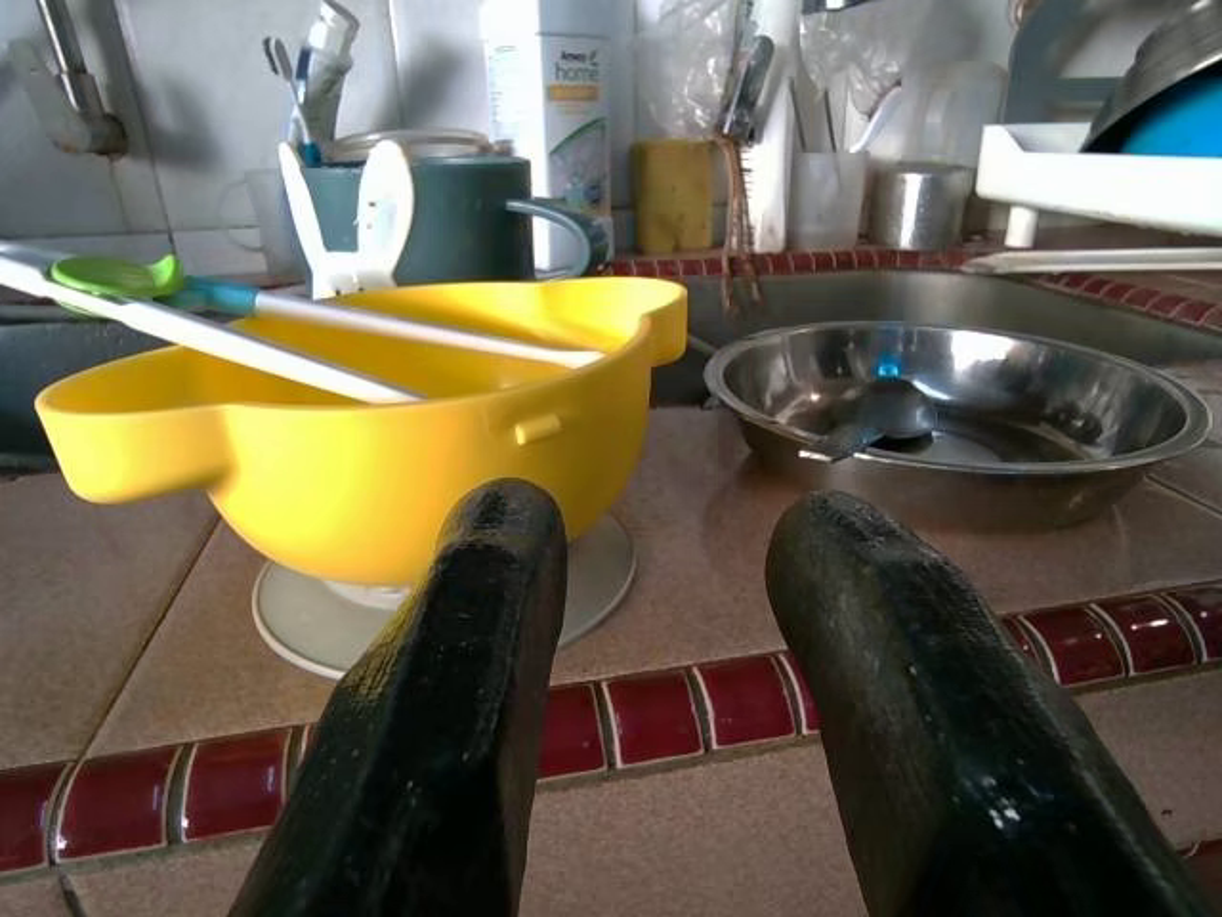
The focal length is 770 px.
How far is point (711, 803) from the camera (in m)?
0.168
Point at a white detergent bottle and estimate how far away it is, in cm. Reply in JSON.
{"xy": [545, 46], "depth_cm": 53.3}
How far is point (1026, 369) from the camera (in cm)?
29.9
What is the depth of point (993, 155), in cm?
63.7
